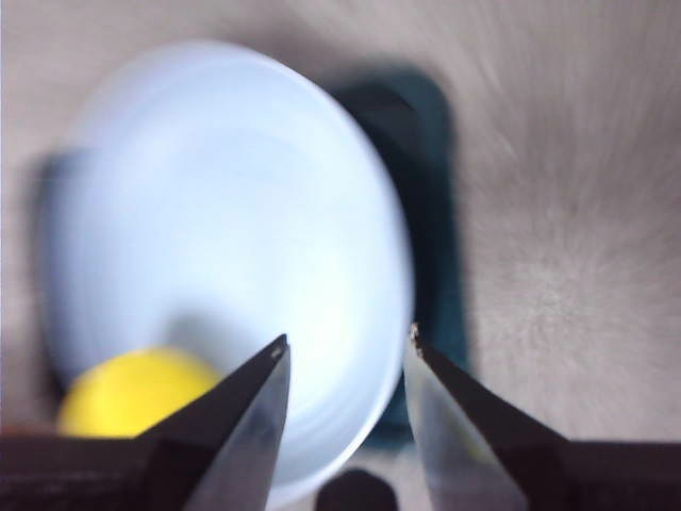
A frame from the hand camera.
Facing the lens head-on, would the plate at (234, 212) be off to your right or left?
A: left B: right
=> B
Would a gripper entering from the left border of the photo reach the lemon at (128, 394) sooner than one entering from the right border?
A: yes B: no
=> A
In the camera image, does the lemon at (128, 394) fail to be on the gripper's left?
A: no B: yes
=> A
